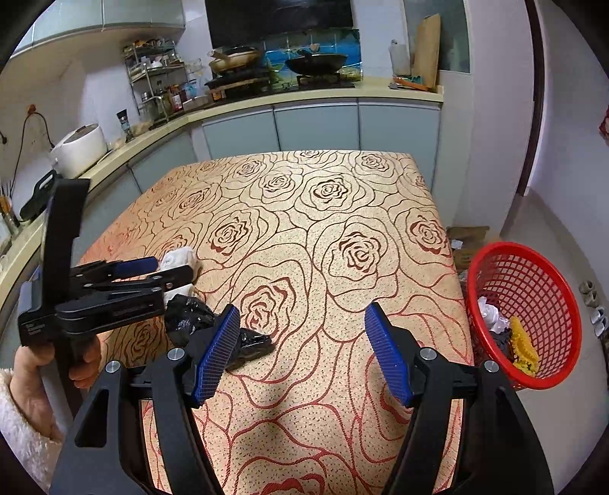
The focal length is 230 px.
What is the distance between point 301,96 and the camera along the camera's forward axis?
83.1cm

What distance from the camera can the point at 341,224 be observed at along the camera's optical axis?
0.296 meters

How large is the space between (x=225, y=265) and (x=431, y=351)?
240 millimetres

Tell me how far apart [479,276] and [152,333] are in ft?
1.325

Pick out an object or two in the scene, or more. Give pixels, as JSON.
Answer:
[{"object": "fluffy white sleeve", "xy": [23, 427]}]

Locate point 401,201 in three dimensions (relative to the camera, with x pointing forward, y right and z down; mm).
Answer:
(317, 144, -71)

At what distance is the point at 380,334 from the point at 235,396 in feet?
0.438

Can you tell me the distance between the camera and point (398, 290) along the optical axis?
8.33 inches

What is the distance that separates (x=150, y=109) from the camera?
3.155 ft

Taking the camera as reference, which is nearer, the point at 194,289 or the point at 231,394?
the point at 231,394

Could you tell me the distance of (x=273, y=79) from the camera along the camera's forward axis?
3.930ft

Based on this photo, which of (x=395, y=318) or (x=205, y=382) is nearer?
(x=205, y=382)

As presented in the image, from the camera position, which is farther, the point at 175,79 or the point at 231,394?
the point at 175,79

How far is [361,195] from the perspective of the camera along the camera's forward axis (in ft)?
1.109

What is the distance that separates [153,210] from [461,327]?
21.11 inches

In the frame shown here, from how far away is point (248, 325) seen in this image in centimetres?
20.5

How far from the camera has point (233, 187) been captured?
416 millimetres

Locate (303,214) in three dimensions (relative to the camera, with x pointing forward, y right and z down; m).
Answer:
(0.322, 0.001, -0.050)
